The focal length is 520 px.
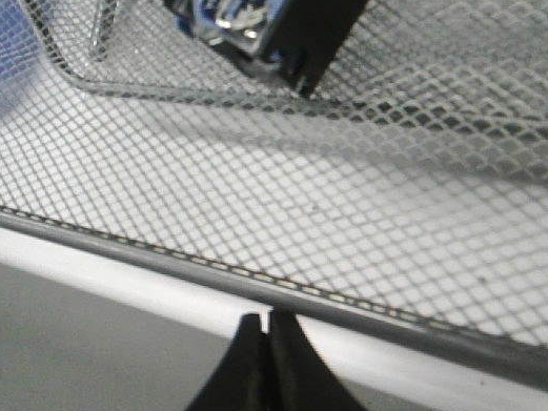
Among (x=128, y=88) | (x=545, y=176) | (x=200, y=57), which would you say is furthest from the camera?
(x=200, y=57)

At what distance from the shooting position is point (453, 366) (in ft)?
0.642

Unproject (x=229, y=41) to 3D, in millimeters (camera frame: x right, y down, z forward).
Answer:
(-12, -46, 146)

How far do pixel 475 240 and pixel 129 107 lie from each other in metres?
0.188

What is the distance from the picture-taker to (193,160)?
0.260 metres

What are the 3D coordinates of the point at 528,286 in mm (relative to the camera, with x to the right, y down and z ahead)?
(92, 29, 192)

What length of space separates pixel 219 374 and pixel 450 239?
0.472ft

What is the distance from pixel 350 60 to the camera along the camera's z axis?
9.32 inches

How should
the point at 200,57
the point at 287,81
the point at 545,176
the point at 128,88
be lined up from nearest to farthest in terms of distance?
1. the point at 287,81
2. the point at 545,176
3. the point at 128,88
4. the point at 200,57

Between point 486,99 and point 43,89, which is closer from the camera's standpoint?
point 486,99

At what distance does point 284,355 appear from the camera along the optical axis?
0.090m

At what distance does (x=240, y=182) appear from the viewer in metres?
0.246

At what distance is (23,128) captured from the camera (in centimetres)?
30.8

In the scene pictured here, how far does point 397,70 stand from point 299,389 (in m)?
0.178

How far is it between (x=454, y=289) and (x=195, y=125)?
0.479 feet

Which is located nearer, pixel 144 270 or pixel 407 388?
pixel 407 388

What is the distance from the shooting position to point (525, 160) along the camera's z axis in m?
0.201

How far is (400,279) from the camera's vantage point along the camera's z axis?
0.686 feet

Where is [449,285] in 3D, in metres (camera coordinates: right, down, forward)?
(0.068, 0.031, 0.202)

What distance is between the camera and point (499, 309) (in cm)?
19.4

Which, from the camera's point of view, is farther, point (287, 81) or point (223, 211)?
point (223, 211)

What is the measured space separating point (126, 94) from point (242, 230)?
3.16 inches

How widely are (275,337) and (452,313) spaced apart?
12.3 cm
